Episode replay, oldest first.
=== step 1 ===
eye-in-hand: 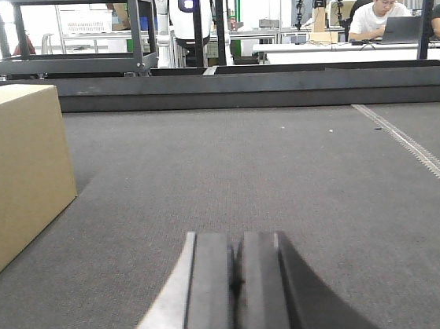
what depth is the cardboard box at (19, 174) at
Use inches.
16.7 inches.
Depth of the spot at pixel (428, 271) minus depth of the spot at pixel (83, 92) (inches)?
-25.6 inches.
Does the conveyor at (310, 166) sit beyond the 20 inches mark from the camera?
Yes.
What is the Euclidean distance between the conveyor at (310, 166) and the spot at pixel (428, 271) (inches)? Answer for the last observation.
10.8 inches.
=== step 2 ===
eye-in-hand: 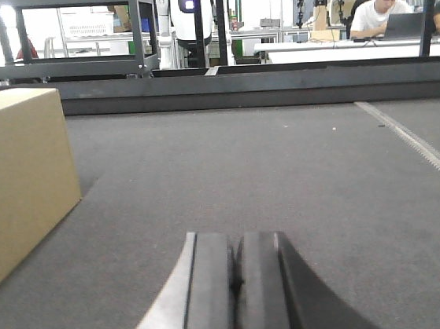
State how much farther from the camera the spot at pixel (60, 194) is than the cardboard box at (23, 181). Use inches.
2.7 inches.
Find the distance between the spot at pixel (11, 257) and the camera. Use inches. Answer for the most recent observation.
16.0 inches.
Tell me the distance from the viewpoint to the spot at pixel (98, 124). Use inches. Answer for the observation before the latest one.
35.5 inches.
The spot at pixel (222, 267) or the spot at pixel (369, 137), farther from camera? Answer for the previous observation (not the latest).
The spot at pixel (369, 137).
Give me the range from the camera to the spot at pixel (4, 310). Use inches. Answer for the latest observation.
13.7 inches.
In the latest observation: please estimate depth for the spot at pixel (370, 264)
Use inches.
14.5 inches.
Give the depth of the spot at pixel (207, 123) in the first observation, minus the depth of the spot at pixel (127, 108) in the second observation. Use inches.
-5.8 inches.
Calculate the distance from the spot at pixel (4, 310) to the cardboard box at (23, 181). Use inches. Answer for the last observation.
5.5 inches.
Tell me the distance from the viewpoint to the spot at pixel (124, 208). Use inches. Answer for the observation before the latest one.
20.0 inches.
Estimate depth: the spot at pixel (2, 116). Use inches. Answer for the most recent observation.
15.3 inches.
